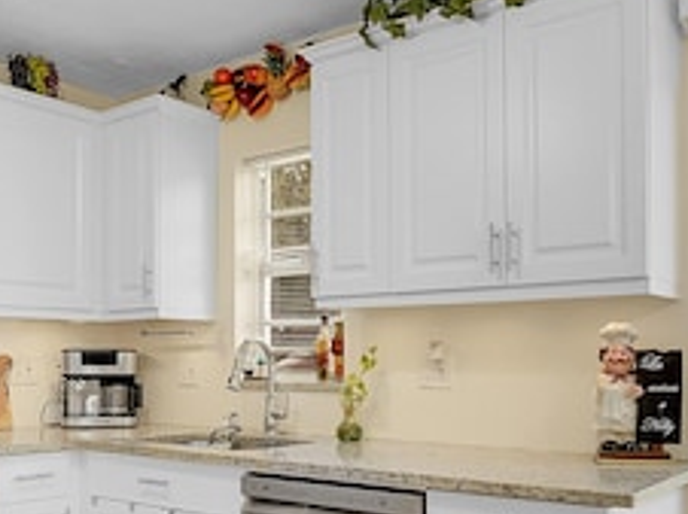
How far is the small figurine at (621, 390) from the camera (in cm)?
248.8
